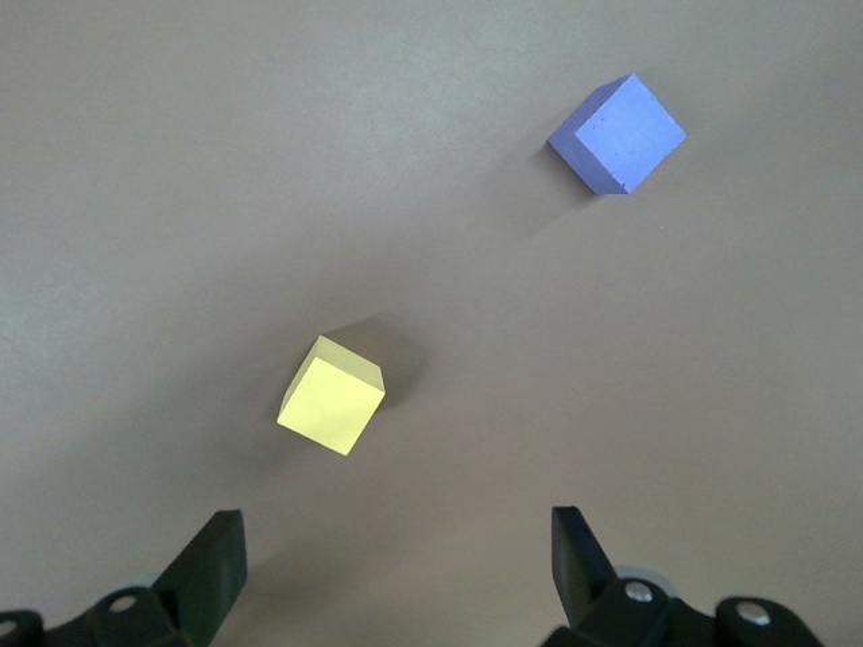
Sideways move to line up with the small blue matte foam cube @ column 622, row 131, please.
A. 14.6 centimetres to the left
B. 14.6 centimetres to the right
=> B. 14.6 centimetres to the right
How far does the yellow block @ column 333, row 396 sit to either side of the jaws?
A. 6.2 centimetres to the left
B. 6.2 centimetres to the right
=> A. 6.2 centimetres to the left
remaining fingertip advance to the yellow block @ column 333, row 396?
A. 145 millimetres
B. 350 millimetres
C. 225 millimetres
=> C. 225 millimetres
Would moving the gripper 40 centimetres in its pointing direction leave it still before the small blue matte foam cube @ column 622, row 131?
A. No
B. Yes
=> A. No
